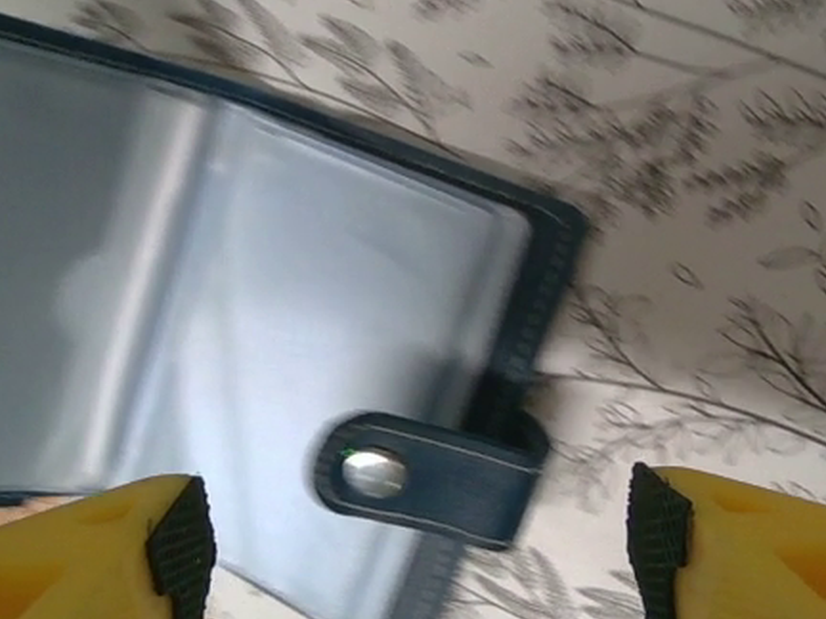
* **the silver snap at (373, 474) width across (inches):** 0.4
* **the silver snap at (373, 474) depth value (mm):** 133
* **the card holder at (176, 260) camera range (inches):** 6.8
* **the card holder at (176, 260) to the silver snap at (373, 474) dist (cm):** 7.2
